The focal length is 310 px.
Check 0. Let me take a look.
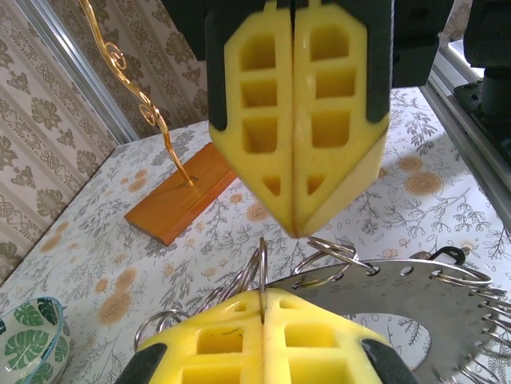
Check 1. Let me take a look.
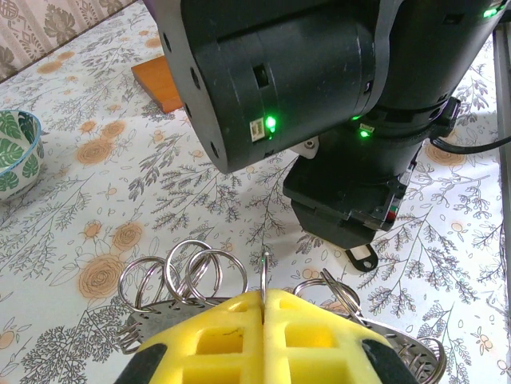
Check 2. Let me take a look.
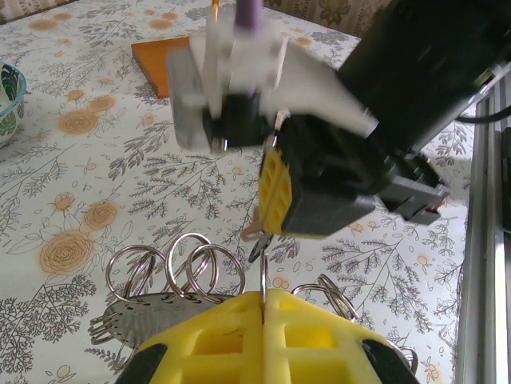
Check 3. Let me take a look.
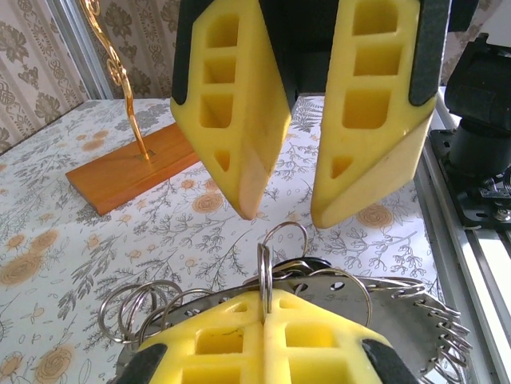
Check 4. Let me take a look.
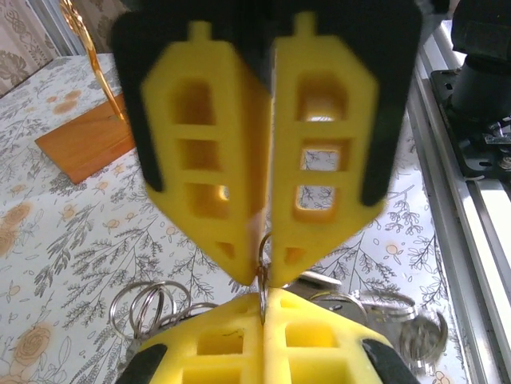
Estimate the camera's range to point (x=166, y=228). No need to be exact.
31 cm

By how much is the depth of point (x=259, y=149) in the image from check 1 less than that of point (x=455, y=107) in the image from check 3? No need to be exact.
24 cm

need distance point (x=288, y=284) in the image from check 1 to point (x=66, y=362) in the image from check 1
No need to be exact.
17 cm

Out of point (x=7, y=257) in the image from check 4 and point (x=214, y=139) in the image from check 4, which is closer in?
Point (x=214, y=139) in the image from check 4

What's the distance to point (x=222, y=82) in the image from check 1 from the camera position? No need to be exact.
8 cm

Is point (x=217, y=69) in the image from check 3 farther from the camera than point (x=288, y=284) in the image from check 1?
Nope

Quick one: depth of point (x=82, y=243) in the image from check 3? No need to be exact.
36 cm

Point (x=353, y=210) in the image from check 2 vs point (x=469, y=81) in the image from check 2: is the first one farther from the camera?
Yep

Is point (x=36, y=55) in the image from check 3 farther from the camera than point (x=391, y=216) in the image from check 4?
Yep

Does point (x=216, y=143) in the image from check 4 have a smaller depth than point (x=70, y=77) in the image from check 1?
Yep

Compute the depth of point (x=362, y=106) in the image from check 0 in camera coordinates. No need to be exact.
8 cm

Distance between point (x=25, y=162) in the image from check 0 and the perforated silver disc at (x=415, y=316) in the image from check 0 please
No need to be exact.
71 cm

